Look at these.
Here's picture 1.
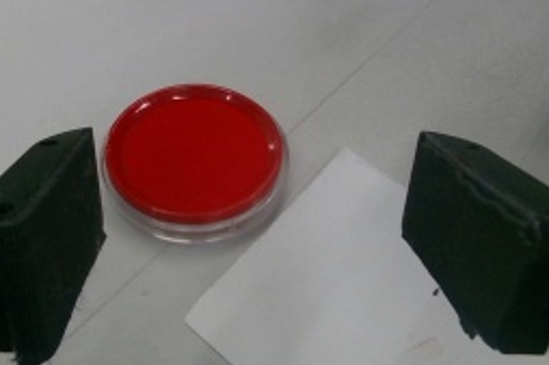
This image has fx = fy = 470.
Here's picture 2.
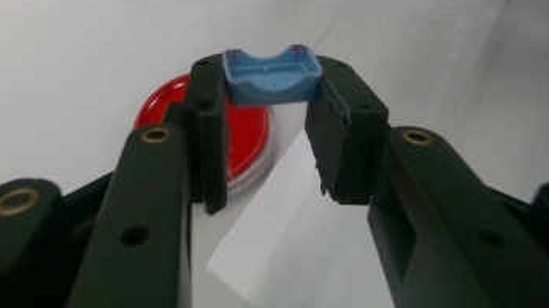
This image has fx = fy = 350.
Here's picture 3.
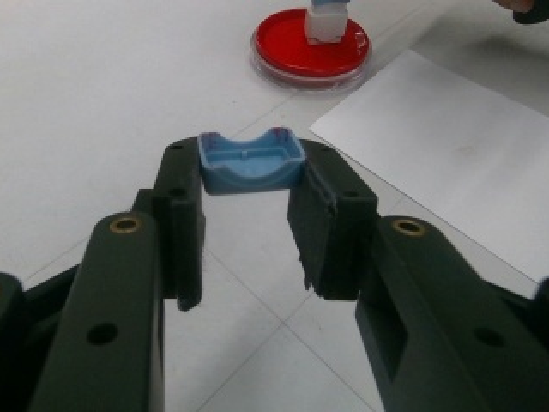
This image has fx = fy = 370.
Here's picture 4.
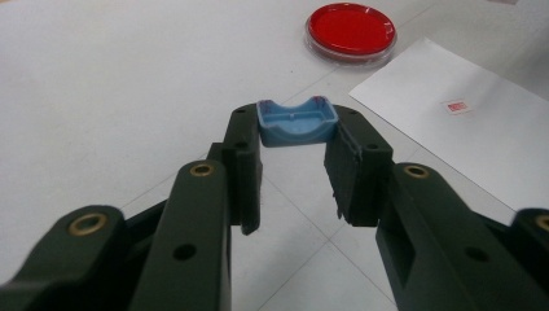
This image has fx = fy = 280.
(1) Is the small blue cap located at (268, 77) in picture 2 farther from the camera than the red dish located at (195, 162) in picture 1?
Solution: no
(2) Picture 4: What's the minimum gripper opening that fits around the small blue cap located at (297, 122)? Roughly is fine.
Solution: approx. 12 mm
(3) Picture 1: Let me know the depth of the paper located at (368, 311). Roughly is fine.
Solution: approx. 176 mm
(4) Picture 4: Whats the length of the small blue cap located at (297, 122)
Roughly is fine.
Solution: approx. 24 mm
